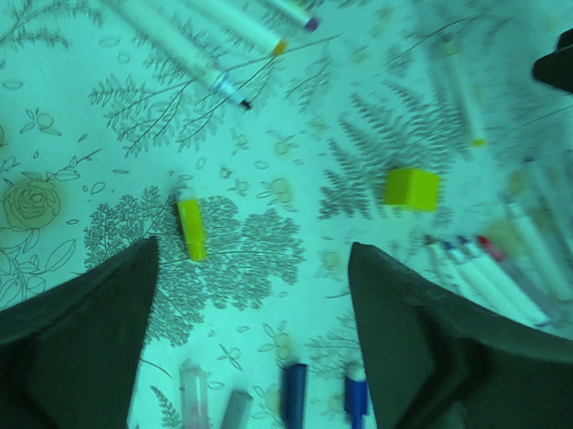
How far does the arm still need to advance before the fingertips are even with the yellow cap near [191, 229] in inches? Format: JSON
{"value_in": 3}

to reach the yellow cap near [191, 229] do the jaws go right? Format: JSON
{"value": false}

